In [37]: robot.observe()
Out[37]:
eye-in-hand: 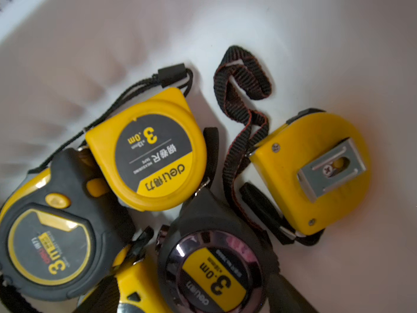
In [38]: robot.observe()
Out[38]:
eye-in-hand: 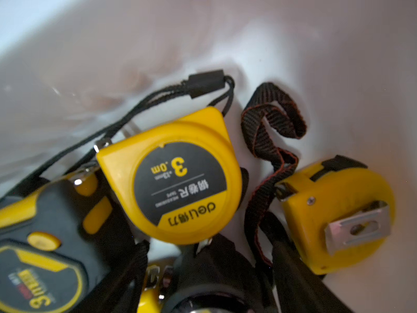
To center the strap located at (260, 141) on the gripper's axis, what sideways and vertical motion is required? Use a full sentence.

Getting the TCP in line with the strap located at (260, 141) takes 1.1 inches right and 1.9 inches up.

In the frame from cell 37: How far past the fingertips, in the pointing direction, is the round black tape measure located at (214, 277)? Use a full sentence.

Along the gripper's pointing direction, the round black tape measure located at (214, 277) lies ahead of the fingertips by 0.3 inches.

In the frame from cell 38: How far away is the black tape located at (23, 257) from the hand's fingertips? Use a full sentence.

Measured from the fingertips, the black tape located at (23, 257) is 3.3 inches away.

